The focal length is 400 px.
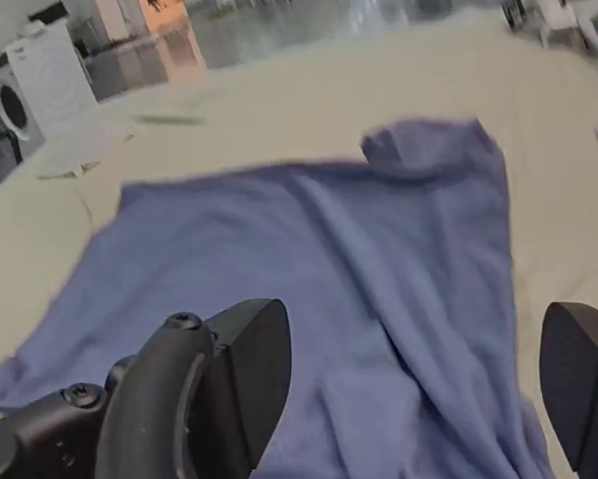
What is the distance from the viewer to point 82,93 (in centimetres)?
271.0

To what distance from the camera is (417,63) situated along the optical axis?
2.589ft

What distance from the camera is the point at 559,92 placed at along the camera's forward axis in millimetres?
534

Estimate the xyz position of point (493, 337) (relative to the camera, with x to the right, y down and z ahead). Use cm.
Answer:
(16.1, 9.3, 32.2)

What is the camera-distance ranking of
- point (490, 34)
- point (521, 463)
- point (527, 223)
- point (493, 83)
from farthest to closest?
point (490, 34), point (493, 83), point (527, 223), point (521, 463)

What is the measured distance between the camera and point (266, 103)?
867mm

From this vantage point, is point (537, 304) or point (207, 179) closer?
point (537, 304)

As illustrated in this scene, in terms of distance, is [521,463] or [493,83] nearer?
[521,463]

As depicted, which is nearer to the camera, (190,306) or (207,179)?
(190,306)

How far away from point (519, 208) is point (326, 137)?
14.19 inches

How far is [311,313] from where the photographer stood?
1.390 ft

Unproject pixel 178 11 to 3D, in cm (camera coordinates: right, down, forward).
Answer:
(-251.0, -400.9, 667.8)

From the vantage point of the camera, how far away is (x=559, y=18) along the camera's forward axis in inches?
24.56

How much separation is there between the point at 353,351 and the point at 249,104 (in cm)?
67.5

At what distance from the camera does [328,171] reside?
1.871ft

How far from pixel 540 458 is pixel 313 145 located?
0.55m

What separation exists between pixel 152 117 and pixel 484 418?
105.7cm

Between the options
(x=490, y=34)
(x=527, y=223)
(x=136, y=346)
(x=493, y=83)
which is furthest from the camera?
(x=490, y=34)

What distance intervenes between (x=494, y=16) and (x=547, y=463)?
109.8 cm

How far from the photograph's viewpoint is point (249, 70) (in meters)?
1.11

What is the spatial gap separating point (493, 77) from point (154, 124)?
83.8 cm

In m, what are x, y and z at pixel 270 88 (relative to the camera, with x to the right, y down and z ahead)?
(-0.079, -0.353, 0.932)

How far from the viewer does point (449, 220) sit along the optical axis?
0.44 metres
